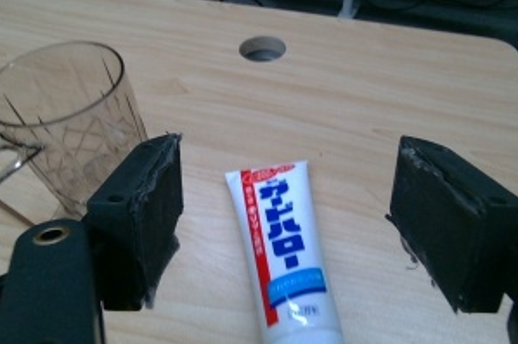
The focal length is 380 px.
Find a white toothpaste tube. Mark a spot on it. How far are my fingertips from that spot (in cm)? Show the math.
Where the fingertips would meet: pixel (287, 170), depth ≈ 11.2 cm
White toothpaste tube: pixel (269, 189), depth ≈ 25.0 cm
Ahead = object depth - fingertip depth = 25.0 - 11.2 = 13.8 cm
Right of the fingertips ≈ -0.1 cm
Down from the fingertips ≈ 2.1 cm
Straight-line distance = √(ahead² + right² + down²) = √(13.8² + (-0.1)² + 2.1²) = 14.0 cm
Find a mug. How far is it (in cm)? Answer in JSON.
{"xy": [47, 92], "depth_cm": 24.8}
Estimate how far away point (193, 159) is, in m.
0.299
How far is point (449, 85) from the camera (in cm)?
34.4
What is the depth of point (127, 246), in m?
0.069
